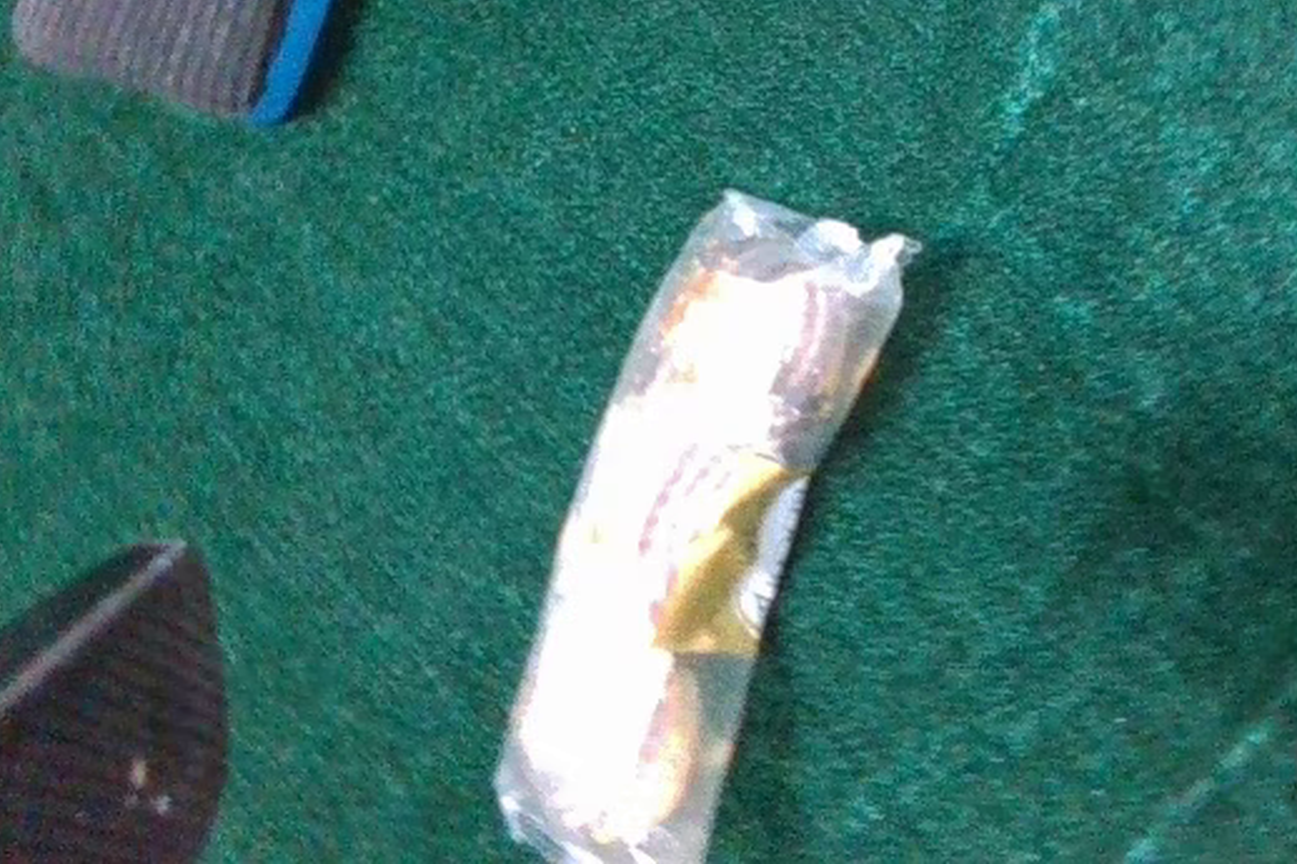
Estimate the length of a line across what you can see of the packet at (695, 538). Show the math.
Actual size ~ 4.3 cm
Edges: (573, 495), (783, 570)
Size in the image = sqrt((783 - 573)**2 + (570 - 495)**2) = 223 px
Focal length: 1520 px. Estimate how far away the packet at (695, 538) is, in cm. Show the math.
Distance from the camera = focal length * actual size / size in the image = 1520 * 4.3 / 223 = 29.3 cm
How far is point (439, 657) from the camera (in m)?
0.308
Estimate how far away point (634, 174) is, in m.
0.313
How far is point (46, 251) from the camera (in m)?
0.324
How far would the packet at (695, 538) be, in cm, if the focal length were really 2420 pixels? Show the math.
Distance from the camera = focal length * actual size / size in the image = 2420 * 4.3 / 223 = 46.7 cm
